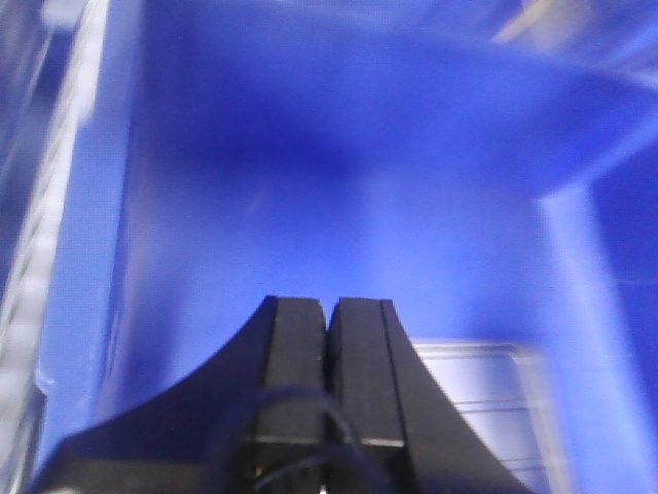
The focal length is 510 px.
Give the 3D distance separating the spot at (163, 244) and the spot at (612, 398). 39.2 centimeters.
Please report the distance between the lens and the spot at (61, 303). 18.3 centimeters.
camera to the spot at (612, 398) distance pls 43.4 centimeters.
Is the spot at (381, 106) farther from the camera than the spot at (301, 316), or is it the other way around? The spot at (381, 106).
